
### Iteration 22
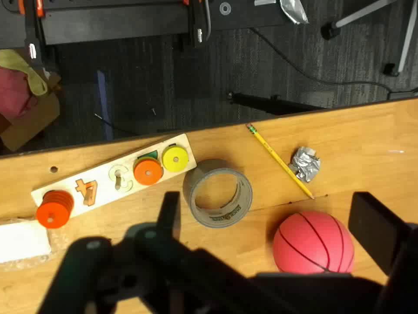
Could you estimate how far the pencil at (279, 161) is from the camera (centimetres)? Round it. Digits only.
49

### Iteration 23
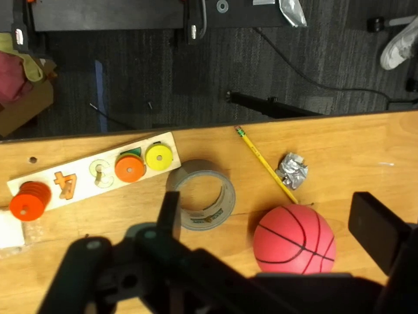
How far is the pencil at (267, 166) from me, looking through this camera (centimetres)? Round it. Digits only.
48
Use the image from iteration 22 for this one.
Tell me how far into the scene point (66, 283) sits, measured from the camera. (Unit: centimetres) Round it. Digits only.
9
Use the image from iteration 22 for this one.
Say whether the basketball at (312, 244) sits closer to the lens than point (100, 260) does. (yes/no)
No.
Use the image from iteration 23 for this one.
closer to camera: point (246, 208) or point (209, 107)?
point (246, 208)
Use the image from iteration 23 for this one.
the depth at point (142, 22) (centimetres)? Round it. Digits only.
52
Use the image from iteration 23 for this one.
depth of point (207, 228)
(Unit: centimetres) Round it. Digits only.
44
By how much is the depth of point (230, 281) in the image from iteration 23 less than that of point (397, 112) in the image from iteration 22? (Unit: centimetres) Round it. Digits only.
44
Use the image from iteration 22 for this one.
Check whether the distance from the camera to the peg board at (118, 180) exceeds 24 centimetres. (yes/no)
Yes.
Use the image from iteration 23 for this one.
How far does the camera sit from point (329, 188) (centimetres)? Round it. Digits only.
52
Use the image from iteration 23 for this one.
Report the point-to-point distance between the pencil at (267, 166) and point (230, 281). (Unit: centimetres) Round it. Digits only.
40
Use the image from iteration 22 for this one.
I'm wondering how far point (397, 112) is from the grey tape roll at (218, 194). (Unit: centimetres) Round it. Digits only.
32
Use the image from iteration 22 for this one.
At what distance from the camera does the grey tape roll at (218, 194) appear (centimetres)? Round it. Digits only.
48
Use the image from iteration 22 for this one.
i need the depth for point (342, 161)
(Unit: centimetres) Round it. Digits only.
52
